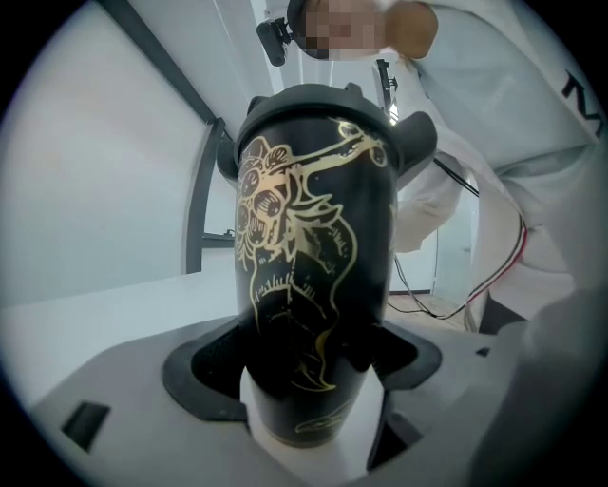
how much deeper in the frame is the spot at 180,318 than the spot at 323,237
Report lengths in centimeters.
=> Around 62.2cm
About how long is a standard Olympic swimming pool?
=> A standard Olympic swimming pool is 50 metres long.
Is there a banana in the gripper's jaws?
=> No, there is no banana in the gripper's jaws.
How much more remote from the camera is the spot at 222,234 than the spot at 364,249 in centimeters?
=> Around 112.2cm
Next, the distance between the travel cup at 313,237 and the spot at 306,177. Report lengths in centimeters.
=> Around 3.1cm
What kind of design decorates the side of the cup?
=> Flowers and leaves in line art
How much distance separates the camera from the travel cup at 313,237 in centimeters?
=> Around 7.0cm
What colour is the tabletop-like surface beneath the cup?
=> White
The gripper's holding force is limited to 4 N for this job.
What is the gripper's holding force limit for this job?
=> The holding force limit is 4 N.
